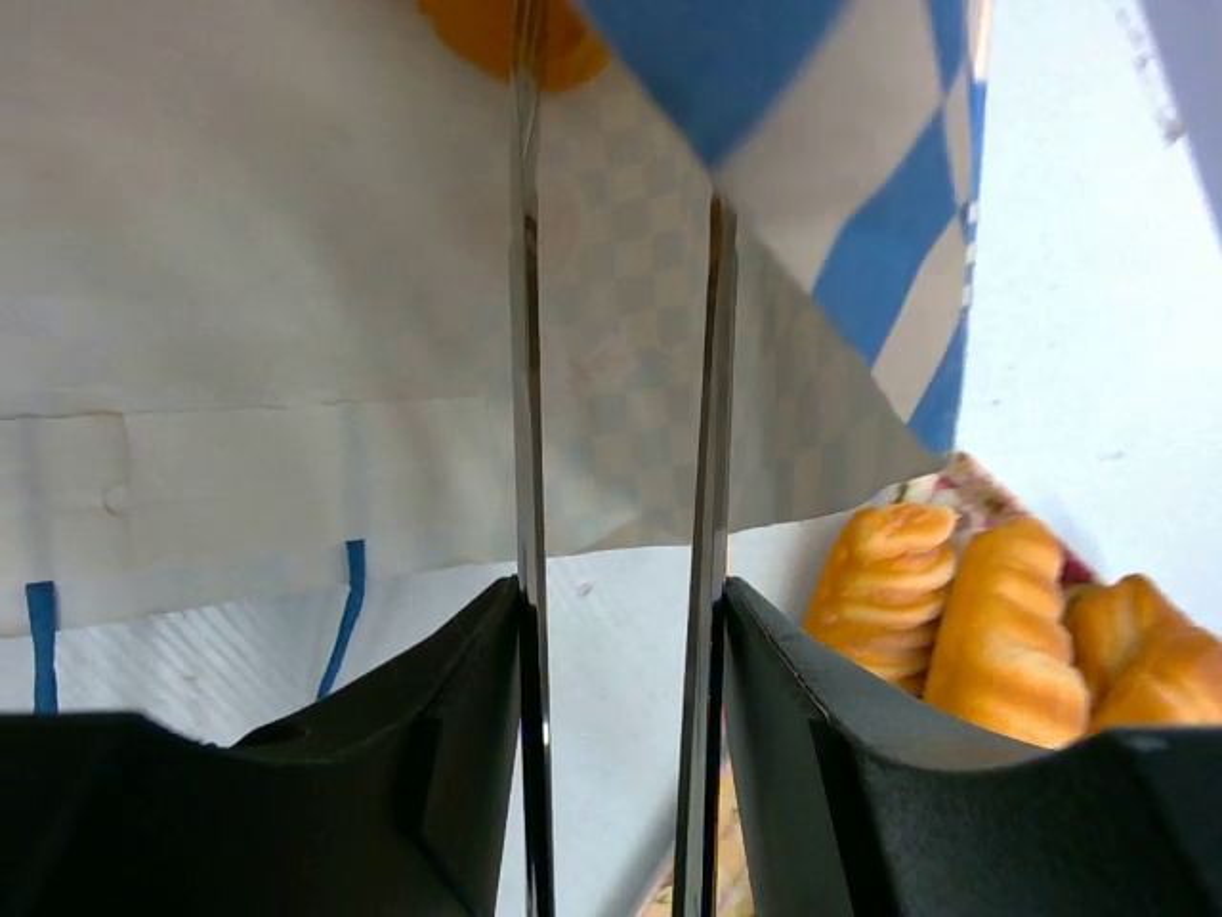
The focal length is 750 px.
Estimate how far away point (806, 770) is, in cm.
7.7
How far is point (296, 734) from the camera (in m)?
0.071
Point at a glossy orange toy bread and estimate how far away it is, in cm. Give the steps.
Position in the image: (881, 593)
Endpoints: (825, 569), (942, 604)
Span in pixels = √((942 − 825)² + (604 − 569)²) = 122 px
Real span ≈ 4.2 cm
Depth = focal length × real span / span in pixels = 750 × 4.2 / 122 = 25.8 cm
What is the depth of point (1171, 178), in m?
0.362
